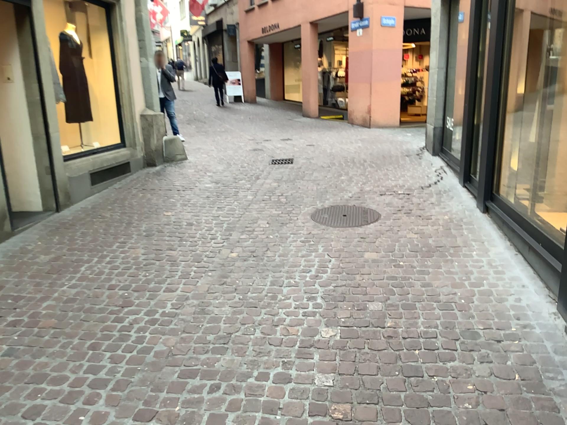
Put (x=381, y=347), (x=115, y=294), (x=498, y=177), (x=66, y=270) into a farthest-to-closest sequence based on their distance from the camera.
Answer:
(x=498, y=177)
(x=66, y=270)
(x=115, y=294)
(x=381, y=347)

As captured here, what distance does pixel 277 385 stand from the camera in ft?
7.58

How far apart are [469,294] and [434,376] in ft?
2.96

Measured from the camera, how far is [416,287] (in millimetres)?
3160

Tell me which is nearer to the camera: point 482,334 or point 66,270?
point 482,334

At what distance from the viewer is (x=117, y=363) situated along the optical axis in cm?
256

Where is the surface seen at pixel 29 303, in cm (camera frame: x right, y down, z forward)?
(-172, 62, 322)

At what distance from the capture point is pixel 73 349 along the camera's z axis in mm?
2674

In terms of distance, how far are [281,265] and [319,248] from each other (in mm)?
454

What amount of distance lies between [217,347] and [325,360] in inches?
24.5

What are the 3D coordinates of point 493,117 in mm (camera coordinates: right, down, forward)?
(1988, -882, 4332)

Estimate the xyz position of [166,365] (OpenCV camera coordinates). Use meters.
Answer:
(-0.60, 0.82, 2.52)

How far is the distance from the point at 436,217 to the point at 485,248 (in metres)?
0.85

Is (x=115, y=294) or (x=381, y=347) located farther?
(x=115, y=294)

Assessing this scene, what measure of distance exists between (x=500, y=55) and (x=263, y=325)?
325 centimetres

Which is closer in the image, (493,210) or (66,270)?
(66,270)

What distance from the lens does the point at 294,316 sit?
293 cm

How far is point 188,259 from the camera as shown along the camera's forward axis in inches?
153

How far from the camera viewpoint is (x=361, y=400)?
2168mm

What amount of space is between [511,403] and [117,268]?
2.89 metres

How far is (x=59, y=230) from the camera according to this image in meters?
4.60

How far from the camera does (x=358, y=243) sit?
4012 mm

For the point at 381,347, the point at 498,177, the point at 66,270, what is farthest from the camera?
the point at 498,177
